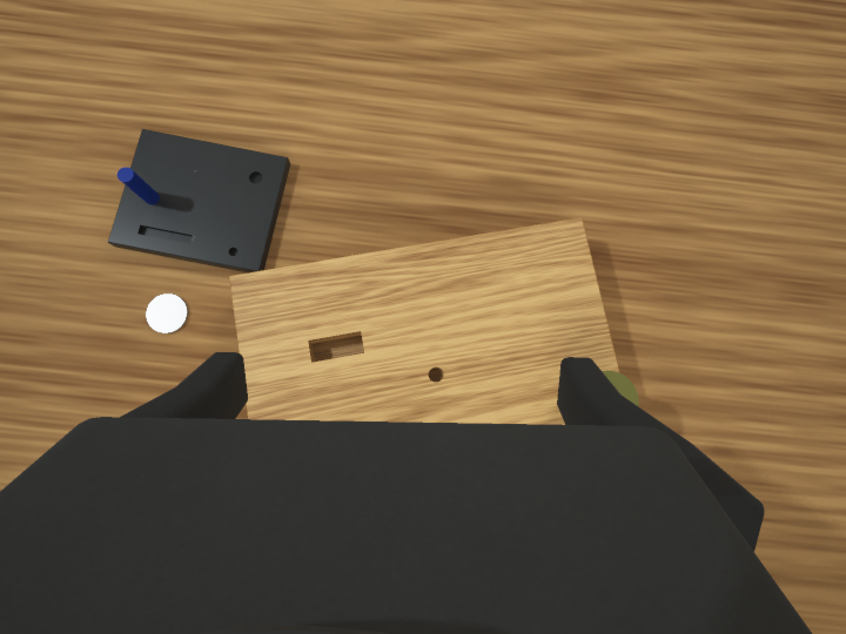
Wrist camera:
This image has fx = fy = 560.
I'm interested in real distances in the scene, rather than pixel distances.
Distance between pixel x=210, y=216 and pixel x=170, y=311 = 54 mm
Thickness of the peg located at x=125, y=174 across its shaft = 8 mm
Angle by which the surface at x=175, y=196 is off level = 0°
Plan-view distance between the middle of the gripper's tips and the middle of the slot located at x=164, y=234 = 148 mm
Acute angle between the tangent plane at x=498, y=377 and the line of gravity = 90°
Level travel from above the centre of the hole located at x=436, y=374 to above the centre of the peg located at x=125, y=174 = 175 mm
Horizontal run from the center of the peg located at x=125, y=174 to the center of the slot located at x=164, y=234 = 21 mm
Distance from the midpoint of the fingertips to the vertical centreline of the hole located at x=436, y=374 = 19 mm
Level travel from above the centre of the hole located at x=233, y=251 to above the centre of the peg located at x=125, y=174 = 52 mm
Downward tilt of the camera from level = 80°
